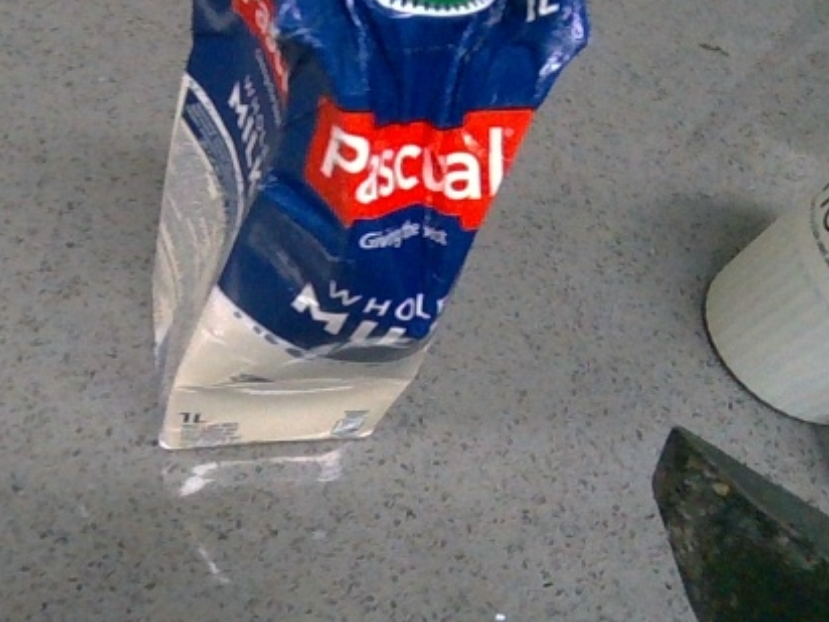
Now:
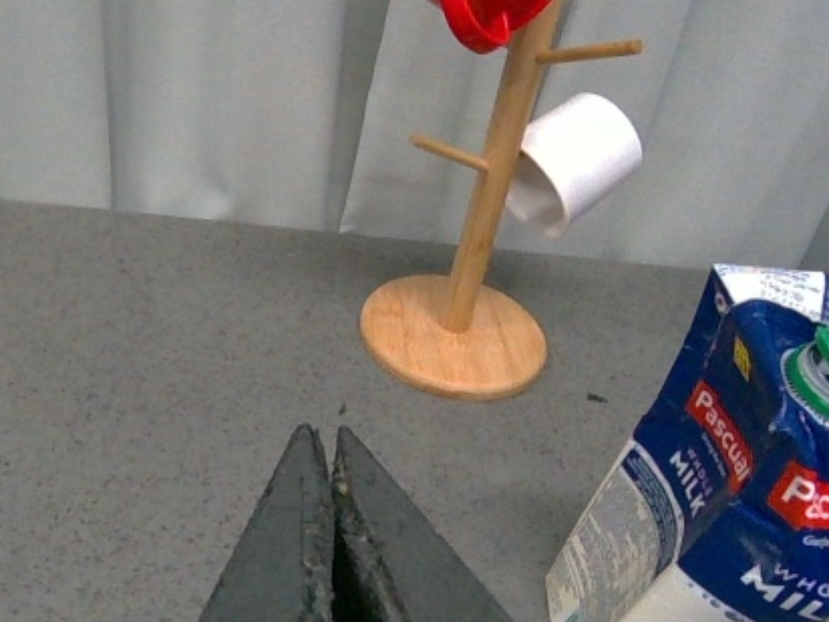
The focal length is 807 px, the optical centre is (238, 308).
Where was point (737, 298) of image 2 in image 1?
out of view
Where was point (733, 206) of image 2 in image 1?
out of view
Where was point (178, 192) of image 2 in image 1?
out of view
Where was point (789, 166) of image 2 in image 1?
out of view
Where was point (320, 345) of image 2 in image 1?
out of view
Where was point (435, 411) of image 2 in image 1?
hidden
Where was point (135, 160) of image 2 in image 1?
out of view
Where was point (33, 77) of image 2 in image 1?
out of view
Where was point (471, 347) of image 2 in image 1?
out of view
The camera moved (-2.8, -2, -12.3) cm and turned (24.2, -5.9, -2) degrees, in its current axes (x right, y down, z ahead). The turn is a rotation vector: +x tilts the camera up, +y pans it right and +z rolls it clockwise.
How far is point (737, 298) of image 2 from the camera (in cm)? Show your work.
Same point in image 1: out of view, so can't triangulate
Depth ≈ 27.3 cm
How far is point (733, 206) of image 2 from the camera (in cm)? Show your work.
Same point in image 1: out of view, so can't triangulate
Depth ≈ 64.4 cm
